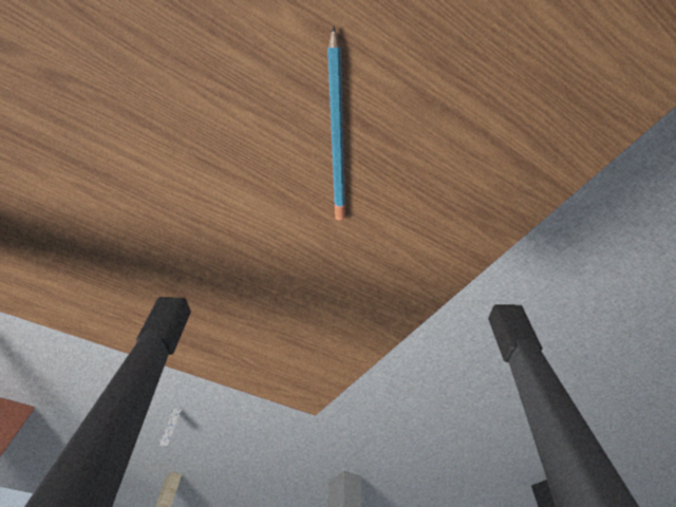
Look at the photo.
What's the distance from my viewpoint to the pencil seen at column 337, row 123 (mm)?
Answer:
It's roughly 244 mm from the lens.
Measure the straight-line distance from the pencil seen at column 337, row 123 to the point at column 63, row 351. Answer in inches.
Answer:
Around 88.5 in, point to point.
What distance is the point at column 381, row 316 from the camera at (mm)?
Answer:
Roughly 372 mm.
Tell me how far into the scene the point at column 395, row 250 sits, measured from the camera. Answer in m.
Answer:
Estimated at 0.319 m.
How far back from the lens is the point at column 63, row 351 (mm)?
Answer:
About 1892 mm.
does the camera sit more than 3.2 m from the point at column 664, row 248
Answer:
no
